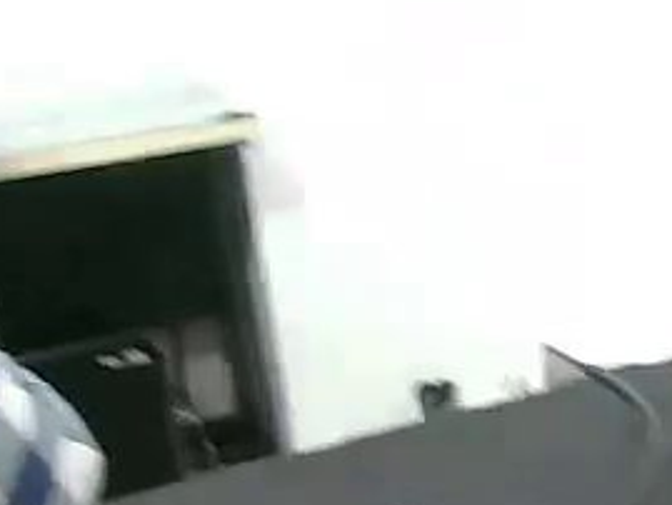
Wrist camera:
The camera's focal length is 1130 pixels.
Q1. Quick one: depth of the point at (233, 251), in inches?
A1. 58.0 inches

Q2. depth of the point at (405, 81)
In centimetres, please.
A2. 142.1 centimetres

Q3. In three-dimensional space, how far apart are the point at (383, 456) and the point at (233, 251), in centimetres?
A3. 104.9 centimetres

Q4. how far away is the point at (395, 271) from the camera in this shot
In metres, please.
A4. 1.484 metres

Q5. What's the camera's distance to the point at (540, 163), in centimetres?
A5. 142.3 centimetres

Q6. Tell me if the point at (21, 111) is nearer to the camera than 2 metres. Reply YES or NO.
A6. YES

